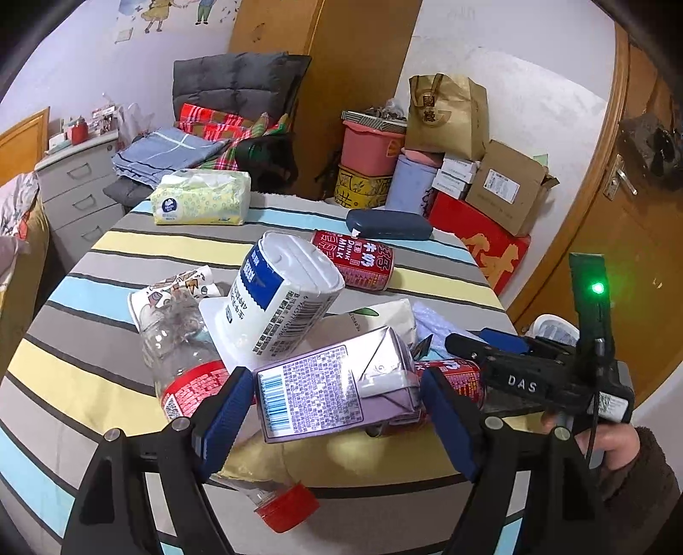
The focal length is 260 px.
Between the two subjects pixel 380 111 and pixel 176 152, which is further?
pixel 380 111

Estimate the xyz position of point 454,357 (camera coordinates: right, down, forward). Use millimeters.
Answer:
(101, 51, 211)

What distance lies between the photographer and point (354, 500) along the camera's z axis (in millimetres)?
129

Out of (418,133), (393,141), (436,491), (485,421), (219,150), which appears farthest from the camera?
(393,141)

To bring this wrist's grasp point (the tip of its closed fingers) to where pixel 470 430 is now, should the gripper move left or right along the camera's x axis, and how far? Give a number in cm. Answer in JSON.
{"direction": "right", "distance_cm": 4.1}

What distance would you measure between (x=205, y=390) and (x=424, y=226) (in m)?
0.388

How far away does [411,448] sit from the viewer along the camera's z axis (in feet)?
0.534

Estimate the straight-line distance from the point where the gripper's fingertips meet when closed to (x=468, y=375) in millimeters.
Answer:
97

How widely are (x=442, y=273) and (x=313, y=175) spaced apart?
2.876 feet

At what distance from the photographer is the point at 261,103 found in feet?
1.936

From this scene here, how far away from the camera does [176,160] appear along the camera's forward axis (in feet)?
1.728

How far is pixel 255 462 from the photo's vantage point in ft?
0.445

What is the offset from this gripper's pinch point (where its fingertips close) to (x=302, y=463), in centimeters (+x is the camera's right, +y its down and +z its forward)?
(-2.3, 7.0, 1.2)

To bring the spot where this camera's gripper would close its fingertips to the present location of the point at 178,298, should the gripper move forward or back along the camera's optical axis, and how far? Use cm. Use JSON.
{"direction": "forward", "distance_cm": 3.6}

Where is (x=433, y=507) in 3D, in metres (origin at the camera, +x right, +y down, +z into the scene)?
(0.065, 0.143, 0.129)

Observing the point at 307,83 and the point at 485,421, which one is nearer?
the point at 485,421

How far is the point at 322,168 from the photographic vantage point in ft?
3.384

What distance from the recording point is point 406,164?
89.2cm

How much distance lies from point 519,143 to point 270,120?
890mm

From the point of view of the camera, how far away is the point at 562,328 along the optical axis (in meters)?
0.335

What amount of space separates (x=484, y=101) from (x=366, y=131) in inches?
18.70

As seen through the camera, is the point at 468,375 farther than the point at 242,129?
No

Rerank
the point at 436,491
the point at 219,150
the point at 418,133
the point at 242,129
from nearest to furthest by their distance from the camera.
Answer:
1. the point at 436,491
2. the point at 219,150
3. the point at 242,129
4. the point at 418,133

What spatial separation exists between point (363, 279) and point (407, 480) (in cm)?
18.5

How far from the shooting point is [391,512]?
0.125 m

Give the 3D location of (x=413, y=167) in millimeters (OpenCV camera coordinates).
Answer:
(281, -499, 877)

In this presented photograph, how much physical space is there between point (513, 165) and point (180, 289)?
927 mm
